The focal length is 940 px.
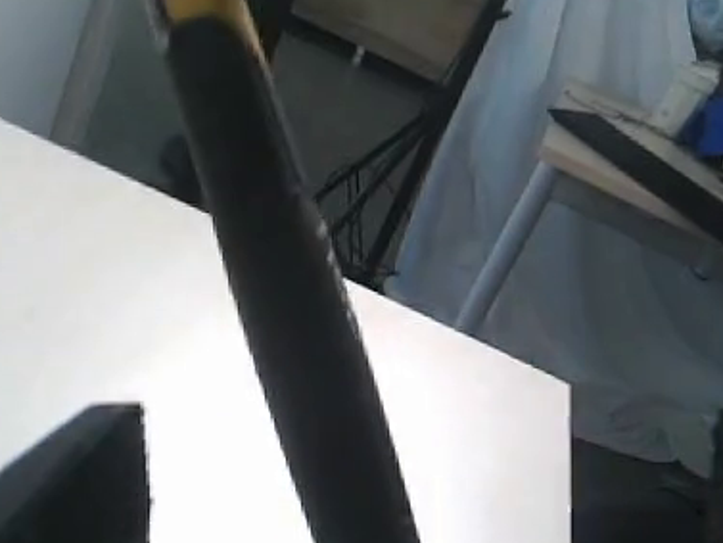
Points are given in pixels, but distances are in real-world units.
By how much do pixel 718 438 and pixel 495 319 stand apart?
2246 millimetres

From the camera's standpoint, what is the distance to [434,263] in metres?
2.42

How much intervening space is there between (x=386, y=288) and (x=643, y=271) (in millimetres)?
673

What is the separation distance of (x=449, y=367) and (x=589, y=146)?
0.97 m

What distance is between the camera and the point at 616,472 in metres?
2.25

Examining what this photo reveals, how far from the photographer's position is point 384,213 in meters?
2.59

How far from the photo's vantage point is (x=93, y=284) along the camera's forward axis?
2.065 ft

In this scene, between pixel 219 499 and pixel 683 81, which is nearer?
pixel 219 499

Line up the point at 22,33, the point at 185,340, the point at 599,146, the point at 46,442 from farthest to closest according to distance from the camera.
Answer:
the point at 599,146 → the point at 22,33 → the point at 185,340 → the point at 46,442

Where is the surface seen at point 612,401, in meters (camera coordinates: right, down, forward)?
(0.629, 0.327, 2.349)

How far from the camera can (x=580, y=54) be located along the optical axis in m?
2.18

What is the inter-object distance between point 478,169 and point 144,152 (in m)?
0.82

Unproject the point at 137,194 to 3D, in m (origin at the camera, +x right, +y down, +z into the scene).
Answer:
(-0.176, -0.061, 0.758)

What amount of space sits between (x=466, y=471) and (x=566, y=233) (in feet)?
5.64

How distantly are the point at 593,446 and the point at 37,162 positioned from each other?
1.84 metres

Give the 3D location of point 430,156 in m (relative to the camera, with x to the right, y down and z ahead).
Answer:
(0.181, -0.303, 2.462)

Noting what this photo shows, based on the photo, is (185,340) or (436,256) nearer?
(185,340)

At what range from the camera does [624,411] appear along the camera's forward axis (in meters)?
2.35

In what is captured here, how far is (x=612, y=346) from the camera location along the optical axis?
2322 millimetres

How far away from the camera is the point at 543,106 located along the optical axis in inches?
87.14

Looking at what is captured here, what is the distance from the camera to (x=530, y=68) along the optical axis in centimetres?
222.2

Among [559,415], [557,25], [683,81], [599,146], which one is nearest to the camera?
[559,415]

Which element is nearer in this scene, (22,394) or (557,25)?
(22,394)
